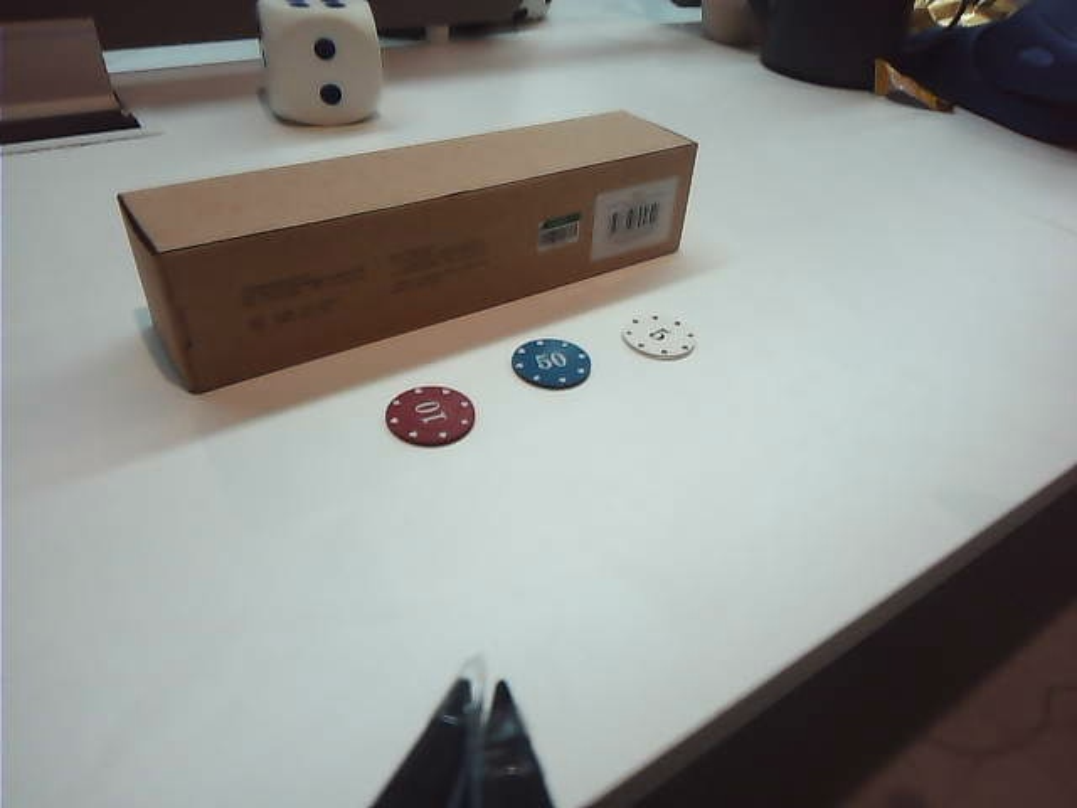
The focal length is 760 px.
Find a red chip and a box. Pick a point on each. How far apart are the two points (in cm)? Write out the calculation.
Red chip: at (431, 416), depth ≈ 33.2 cm
Box: at (413, 234), depth ≈ 35.8 cm
Difference across the image ≈ 8.6 cm
Depth difference = 35.8 − 33.2 = 2.6 cm
Total distance = √(difference across the image² + depth difference²) = √(8.6² + 2.6²) = 9.0 cm
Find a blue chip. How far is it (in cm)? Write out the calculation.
Position in the image: (552, 362)
Edge pixels: (512, 364), (591, 364)
Apparent span = 591 − 512 = 79 px
Physical span ≈ 3.9 cm
Depth = focal length × physical span / apparent span = 760 × 3.9 / 79 = 37.5 cm
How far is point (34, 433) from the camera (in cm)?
30.9
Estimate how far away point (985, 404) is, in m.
0.374
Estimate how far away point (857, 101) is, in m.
0.751
